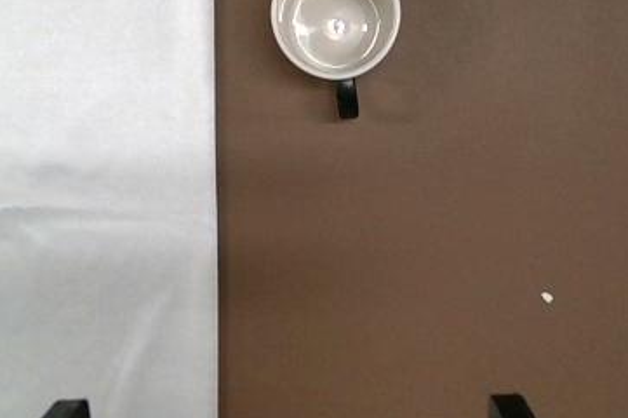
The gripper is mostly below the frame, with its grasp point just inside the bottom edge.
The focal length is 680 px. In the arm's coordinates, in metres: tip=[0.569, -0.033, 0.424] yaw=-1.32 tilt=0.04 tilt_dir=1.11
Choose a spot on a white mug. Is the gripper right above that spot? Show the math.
White mug: pixel (334, 6)
Going straight down, the gripper lands at: (336, 186)
Gap right in the picture ~ 0.000 m
Gap up in the picture ~ 0.155 m
Picture right, in the arm's axes = (cos(yaw), sin(yaw)) = (cos(-1.32), sin(-1.32)) = (0.248, -0.969)
Picture up, in the arm's axes = (-sin(yaw), cos(yaw)) = (0.969, 0.248)
Move = gap right * picture right + gap up * picture up = 0.000 * (0.248, -0.969) + 0.155 * (0.969, 0.248) = (0.150, 0.038) m
New position = tip + move = (0.569, -0.033) + (0.150, 0.038) = (0.719, 0.005) m
Length of the move = sqrt(0.150**2 + 0.038**2) = 0.155 m
Lined up (within 0.02 m)? 0.155 >= 0.02, so no
